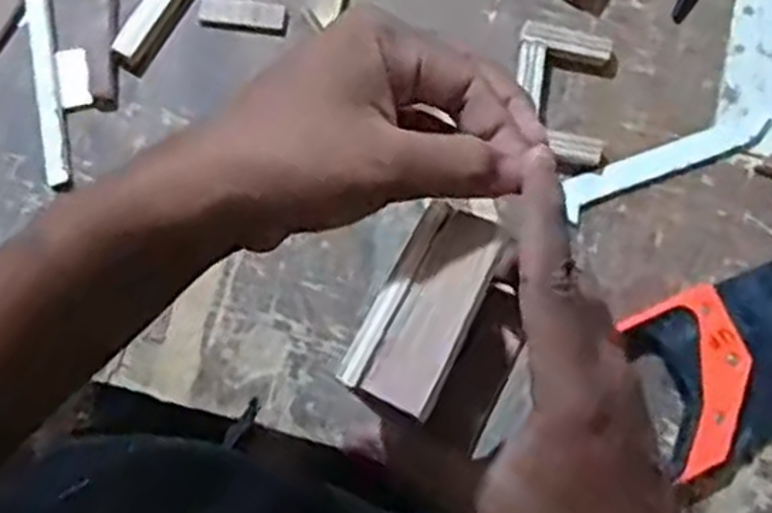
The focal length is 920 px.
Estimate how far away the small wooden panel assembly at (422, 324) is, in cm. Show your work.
Edge pixels: (470, 212), (380, 405)
Physical size ≈ 7.5 cm
Apparent size = √((470 - 380)² + (405 - 212)²) = 213 px
Distance = focal length × physical size / apparent size = 920 × 7.5 / 213 = 32.4 cm
